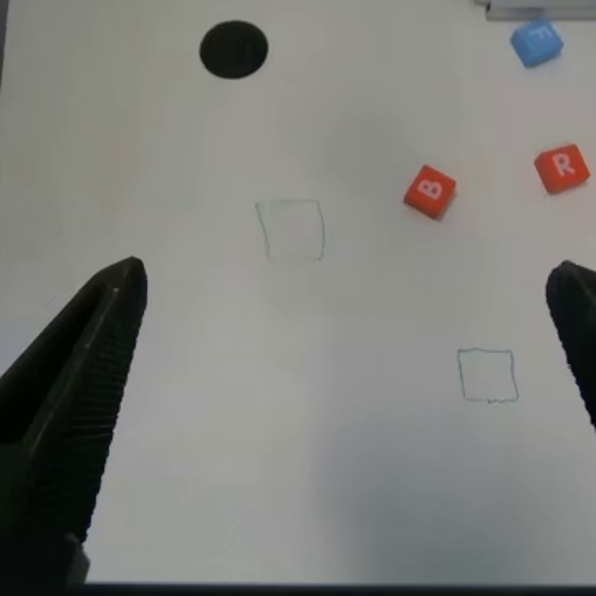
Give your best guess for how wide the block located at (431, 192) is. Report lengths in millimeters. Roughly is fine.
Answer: From the image, the width of the block located at (431, 192) is estimated at 31 mm.
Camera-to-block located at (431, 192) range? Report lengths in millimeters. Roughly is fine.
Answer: In this image, the depth of the block located at (431, 192) is roughly 407 mm.
